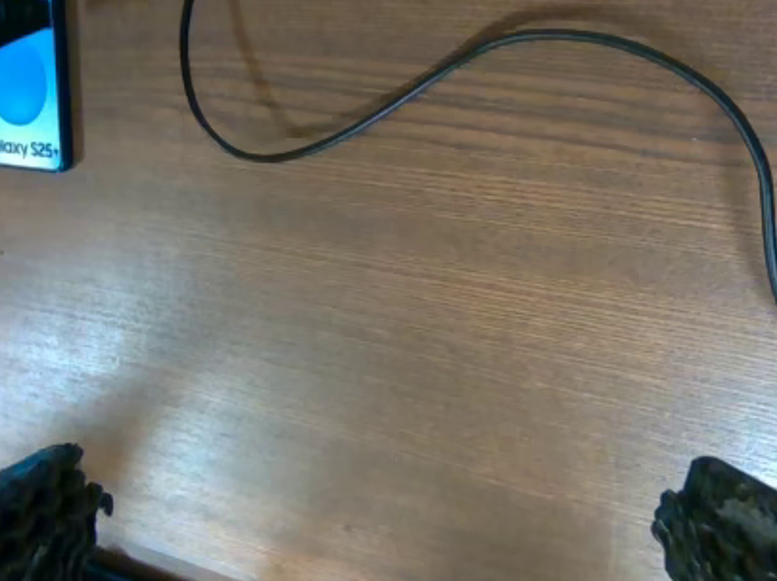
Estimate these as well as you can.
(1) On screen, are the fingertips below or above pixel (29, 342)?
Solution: below
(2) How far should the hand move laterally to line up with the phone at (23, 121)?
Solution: 232 millimeters to the left
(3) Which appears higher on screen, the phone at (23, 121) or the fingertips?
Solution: the phone at (23, 121)
